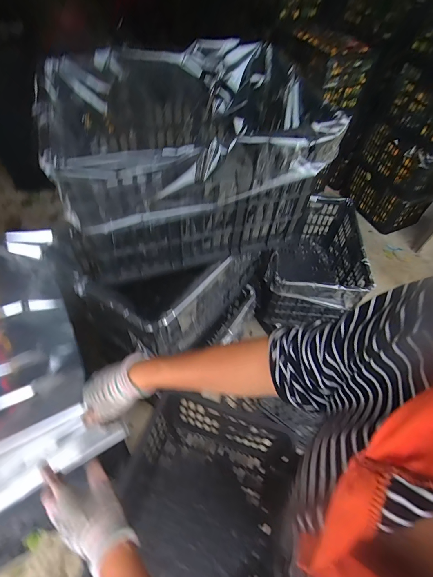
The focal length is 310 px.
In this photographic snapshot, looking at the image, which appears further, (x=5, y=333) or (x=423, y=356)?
(x=5, y=333)

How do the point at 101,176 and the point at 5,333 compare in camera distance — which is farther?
the point at 5,333

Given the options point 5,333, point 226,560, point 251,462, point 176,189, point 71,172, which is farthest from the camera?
point 251,462

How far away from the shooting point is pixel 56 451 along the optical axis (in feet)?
1.700

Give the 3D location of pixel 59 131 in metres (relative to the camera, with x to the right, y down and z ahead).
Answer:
(-0.265, -0.266, 0.523)

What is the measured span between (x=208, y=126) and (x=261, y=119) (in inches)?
5.32

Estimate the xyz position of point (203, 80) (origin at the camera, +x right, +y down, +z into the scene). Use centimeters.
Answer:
(-2.9, -46.9, 69.5)

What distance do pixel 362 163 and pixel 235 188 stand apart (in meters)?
1.816

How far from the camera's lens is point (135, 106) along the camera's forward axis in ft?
2.324

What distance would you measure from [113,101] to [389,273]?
1.663 m

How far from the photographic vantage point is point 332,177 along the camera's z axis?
2199mm

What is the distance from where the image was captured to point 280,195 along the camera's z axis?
637mm

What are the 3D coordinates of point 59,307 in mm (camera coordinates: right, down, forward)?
(-342, 41, 676)

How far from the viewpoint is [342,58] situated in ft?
4.427

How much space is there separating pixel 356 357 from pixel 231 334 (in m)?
0.681

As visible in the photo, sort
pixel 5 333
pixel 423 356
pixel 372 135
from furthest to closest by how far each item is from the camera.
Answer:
pixel 372 135 → pixel 5 333 → pixel 423 356

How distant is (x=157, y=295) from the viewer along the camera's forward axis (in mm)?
971

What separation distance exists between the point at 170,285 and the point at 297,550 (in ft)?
2.556

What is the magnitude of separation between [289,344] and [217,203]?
0.972ft

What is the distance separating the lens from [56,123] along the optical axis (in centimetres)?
51.2

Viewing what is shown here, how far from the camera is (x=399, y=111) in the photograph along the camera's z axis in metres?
1.633

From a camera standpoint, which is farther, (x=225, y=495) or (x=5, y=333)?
(x=225, y=495)

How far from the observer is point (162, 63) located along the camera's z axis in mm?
642
